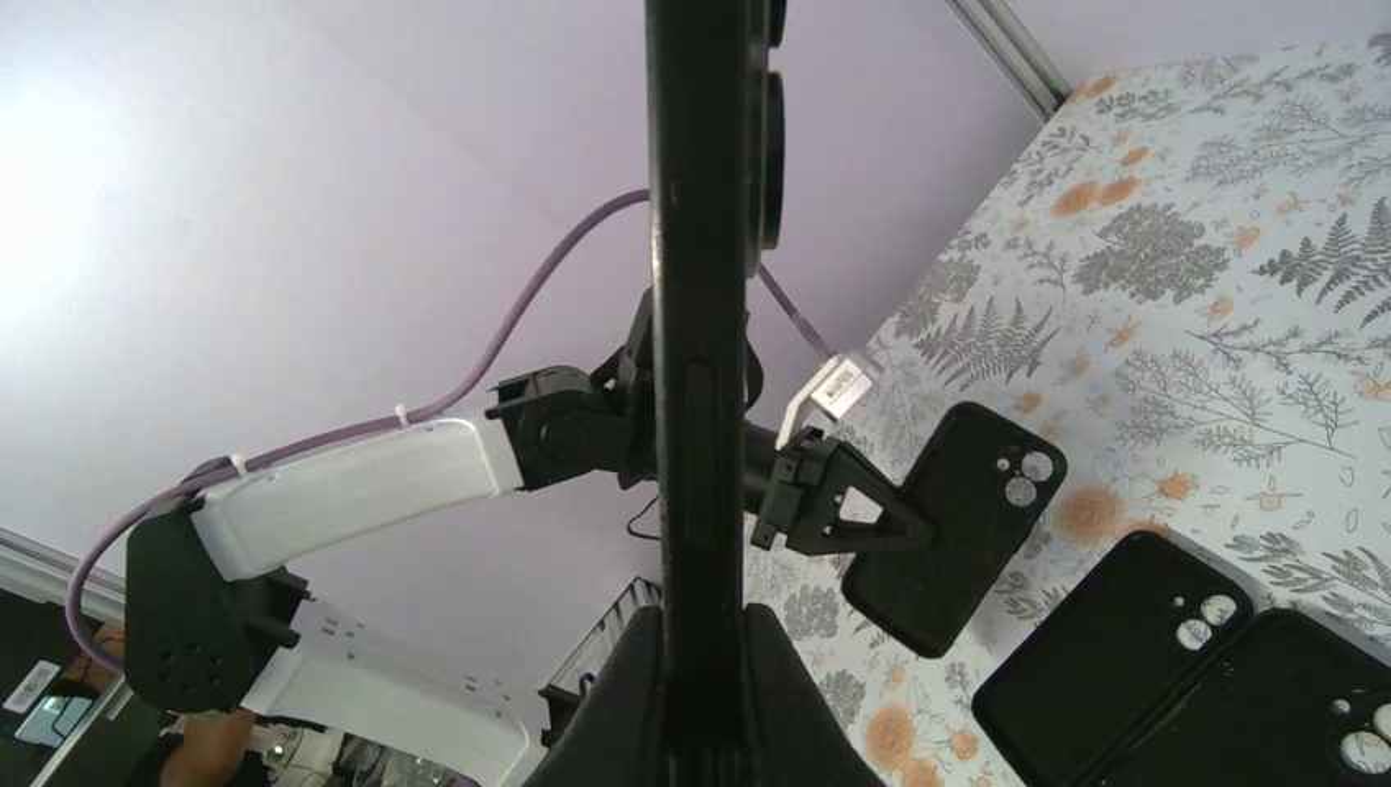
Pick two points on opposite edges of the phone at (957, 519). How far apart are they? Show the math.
Physical size ~ 15.1 cm
Opposite edges: (886, 632), (1017, 425)
Size in the image = sqrt((1017 - 886)**2 + (632 - 425)**2) = 245 px
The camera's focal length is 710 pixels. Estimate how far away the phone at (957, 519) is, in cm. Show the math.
Distance from the camera = focal length * physical size / size in the image = 710 * 15.1 / 245 = 43.8 cm
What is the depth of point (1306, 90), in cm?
50.2
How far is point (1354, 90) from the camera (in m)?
0.47
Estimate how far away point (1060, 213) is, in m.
0.64
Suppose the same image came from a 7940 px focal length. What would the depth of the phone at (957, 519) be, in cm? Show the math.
Distance from the camera = focal length * physical size / size in the image = 7940 * 15.1 / 245 = 489.4 cm
